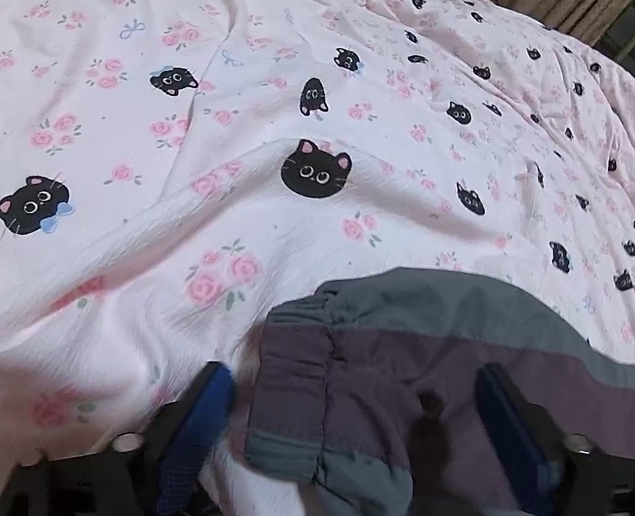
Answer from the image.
How far off is pixel 192,268 from whoever took this picture, in m? Leave out the unit.
Answer:
0.119
What is the distance between pixel 192,268 and pixel 230,306, measured point to point, in m? Leave out the unit.
Answer:
0.018
Distance of pixel 317,203 from the lens, in m? Leave out the unit.
Answer:
0.163
How long would a straight line from pixel 155,89 to pixel 317,203 be, in m? Leave out the unit.
Answer:
0.119
Could you estimate how far pixel 155,89 is from the camera, in m? Leave out the unit.
Answer:
0.182
